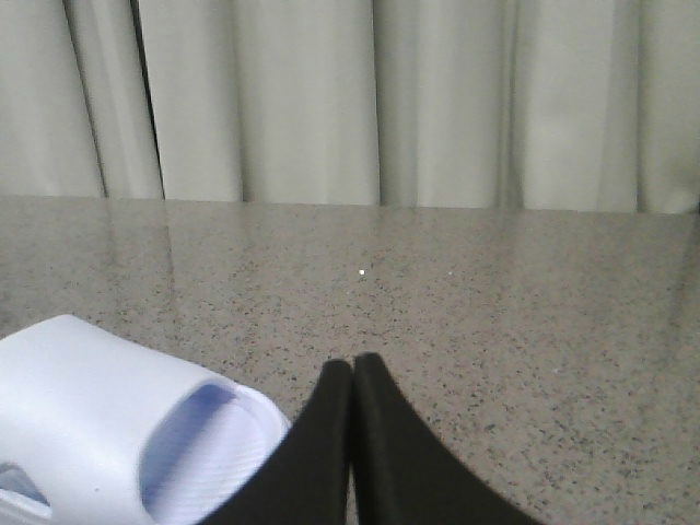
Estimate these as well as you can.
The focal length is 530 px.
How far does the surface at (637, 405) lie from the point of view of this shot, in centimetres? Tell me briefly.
Its depth is about 27.8 centimetres.
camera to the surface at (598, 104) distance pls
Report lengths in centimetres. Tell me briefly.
The surface at (598, 104) sits about 57.3 centimetres away.
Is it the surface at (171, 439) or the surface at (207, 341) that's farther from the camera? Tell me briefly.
It would be the surface at (207, 341).
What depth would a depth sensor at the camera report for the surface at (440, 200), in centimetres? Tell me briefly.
Roughly 62.9 centimetres from the viewpoint.
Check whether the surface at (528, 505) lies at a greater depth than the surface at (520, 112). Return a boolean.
false
